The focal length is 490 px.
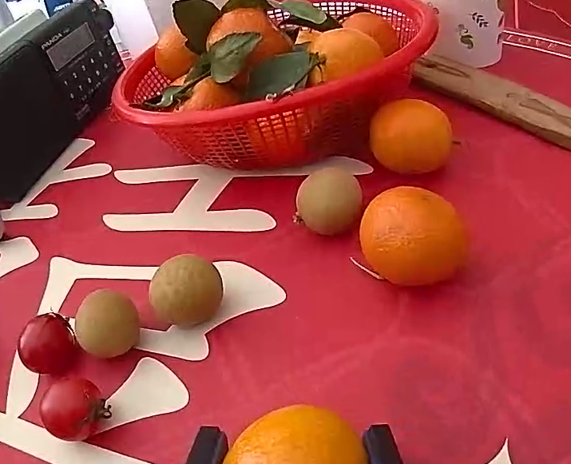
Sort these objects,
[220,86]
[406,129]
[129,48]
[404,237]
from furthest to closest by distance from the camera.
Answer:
[129,48], [220,86], [406,129], [404,237]

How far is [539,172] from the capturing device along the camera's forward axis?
199 millimetres

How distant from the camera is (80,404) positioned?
146mm

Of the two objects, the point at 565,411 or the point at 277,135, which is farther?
the point at 277,135

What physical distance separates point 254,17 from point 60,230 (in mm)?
154

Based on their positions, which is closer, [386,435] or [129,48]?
[386,435]

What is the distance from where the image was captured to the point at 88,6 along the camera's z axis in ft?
1.104

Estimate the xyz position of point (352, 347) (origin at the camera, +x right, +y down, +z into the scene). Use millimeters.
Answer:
(22, 38, 158)

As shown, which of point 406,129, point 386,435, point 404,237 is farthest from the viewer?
point 406,129

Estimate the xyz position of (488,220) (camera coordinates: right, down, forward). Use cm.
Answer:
(8.0, -0.6, 18.5)

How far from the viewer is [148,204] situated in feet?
0.818

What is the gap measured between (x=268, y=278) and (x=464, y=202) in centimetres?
8.6

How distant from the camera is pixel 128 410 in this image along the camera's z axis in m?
0.160

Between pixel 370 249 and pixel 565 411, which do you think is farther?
pixel 370 249

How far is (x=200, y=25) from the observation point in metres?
0.226

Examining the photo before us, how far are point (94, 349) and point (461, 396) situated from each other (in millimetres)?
129

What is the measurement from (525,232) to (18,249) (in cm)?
26.1

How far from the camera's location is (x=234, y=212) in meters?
0.226

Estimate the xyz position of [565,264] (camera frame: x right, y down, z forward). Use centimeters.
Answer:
(10.3, 0.9, 16.0)

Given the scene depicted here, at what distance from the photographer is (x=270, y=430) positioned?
0.097m

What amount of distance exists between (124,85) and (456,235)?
0.192 metres

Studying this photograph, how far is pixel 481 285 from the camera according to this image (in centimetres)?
16.3

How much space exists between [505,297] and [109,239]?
183 mm
